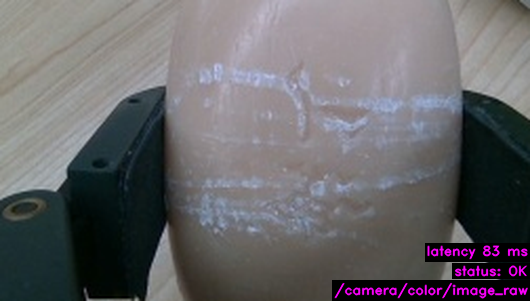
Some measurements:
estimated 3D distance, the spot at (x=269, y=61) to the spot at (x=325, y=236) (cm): 2.8
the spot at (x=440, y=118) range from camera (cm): 7.3
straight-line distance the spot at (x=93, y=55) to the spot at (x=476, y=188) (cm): 15.6
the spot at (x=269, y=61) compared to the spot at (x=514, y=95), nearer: spot at (x=269, y=61)
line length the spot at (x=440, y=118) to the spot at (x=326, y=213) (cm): 2.4
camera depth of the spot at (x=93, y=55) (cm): 18.4
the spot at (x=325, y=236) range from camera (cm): 7.2
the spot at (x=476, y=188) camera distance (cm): 8.0
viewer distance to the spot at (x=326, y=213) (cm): 7.1
